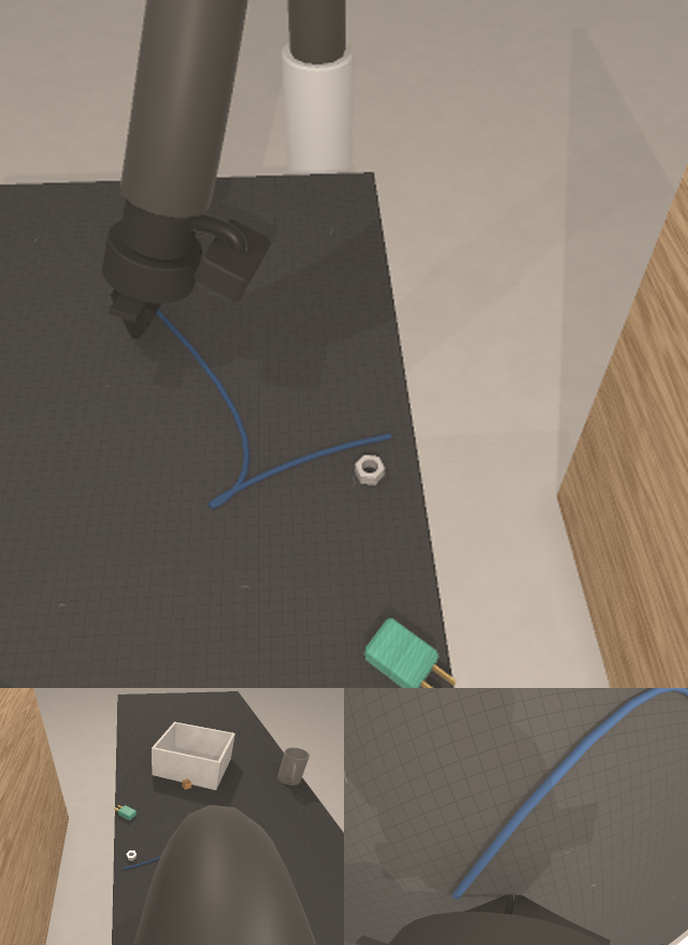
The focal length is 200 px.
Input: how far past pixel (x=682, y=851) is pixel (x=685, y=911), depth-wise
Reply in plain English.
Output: Depth difference is 6.6 centimeters.
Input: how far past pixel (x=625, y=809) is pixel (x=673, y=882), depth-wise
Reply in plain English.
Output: Depth difference is 4.9 centimeters.
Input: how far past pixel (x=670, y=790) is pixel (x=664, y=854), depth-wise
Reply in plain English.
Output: Depth difference is 2.4 centimeters.
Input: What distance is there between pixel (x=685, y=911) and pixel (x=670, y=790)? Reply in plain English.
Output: Estimated: 23.8 centimeters.
